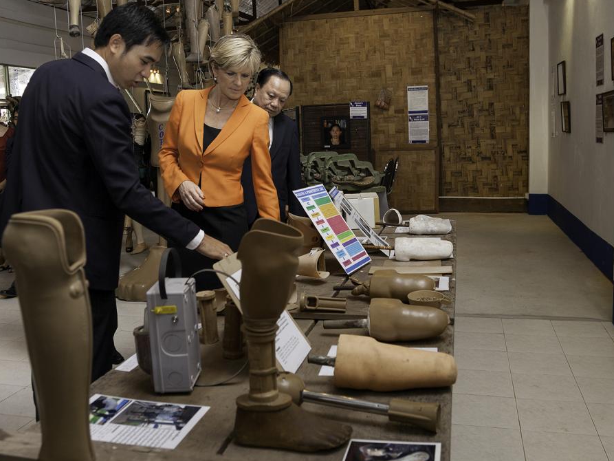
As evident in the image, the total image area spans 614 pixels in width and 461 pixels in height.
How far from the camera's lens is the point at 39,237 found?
0.83 metres

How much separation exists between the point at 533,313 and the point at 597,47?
295 cm

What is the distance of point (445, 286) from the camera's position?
2.30 m

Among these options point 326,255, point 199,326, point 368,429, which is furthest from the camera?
point 326,255

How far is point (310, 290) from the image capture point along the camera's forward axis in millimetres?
2375

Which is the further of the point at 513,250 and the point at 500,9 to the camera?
the point at 500,9

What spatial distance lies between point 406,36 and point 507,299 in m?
6.24

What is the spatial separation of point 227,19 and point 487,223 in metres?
5.35

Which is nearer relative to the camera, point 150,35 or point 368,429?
point 368,429

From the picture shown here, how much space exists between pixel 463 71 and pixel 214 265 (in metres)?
9.67

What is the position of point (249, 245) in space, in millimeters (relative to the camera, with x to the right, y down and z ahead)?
(-93, 24, 1054)

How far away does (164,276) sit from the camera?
135cm

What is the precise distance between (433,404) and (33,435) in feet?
2.50

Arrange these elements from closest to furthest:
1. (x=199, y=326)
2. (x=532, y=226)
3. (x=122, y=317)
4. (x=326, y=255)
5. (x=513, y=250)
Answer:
(x=199, y=326), (x=326, y=255), (x=122, y=317), (x=513, y=250), (x=532, y=226)

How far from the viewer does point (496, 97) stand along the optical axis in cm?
1035

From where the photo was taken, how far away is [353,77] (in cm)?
1060

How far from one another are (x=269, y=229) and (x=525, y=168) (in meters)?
9.97

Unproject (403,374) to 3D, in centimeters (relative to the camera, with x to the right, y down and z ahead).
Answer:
(21, 31, 141)

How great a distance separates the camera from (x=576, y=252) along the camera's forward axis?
23.3 feet

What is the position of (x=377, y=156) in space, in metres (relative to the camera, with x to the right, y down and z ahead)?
(1.15, -1.21, 10.57)

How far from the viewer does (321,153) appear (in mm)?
8945

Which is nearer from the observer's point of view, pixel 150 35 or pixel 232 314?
pixel 232 314

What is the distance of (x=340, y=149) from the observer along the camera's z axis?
1059cm
